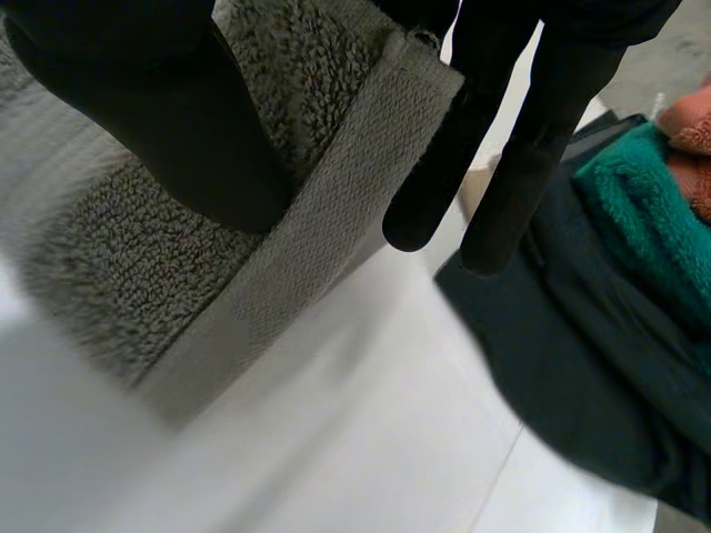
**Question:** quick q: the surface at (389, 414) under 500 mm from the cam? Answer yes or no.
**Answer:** yes

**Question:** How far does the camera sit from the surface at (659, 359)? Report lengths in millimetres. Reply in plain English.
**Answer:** About 233 mm from the camera.

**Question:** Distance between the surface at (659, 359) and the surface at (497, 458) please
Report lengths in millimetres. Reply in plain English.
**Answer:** I'd say 103 mm.

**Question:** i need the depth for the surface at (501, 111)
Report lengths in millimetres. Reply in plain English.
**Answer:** Roughly 415 mm from the viewpoint.

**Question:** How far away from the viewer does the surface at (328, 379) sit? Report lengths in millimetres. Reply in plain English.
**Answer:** 213 mm.

